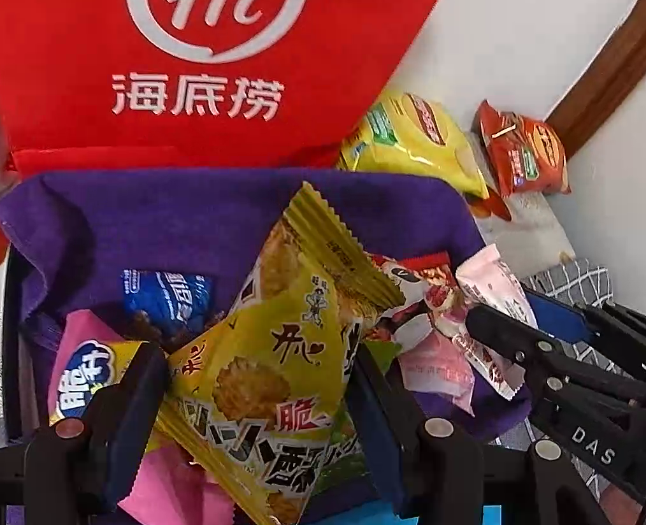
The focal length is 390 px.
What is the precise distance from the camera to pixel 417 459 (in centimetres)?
7.2

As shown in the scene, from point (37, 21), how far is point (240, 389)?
0.570ft

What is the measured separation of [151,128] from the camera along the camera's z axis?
0.653 feet

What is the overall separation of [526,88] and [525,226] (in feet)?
0.649

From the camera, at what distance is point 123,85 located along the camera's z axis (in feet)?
0.548

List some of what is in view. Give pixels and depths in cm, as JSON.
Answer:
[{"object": "yellow cracker packet", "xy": [273, 371], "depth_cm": 8.9}]

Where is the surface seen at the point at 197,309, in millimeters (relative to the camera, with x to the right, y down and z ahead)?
(-68, 26, 206)

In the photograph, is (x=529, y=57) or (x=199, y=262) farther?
(x=529, y=57)

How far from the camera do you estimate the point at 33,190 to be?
0.175m

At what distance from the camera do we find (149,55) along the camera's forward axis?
15.9cm

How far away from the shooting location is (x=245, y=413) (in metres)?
0.090

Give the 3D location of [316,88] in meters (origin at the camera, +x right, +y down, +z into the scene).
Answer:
(-0.001, -0.100, 0.212)

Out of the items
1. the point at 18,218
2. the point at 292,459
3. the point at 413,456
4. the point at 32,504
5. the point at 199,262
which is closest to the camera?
the point at 32,504

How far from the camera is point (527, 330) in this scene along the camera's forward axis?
16.1cm

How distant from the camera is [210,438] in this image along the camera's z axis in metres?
0.093

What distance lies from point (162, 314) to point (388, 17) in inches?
7.85

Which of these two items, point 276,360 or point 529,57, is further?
point 529,57

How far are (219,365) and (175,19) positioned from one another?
0.154 meters
